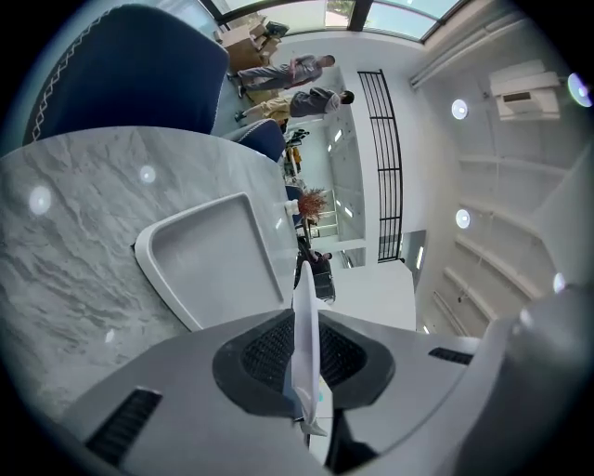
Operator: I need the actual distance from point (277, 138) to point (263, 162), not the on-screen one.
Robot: About 177 mm
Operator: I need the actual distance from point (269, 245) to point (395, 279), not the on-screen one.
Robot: About 3967 mm
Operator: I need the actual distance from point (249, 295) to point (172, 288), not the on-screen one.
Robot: About 172 mm
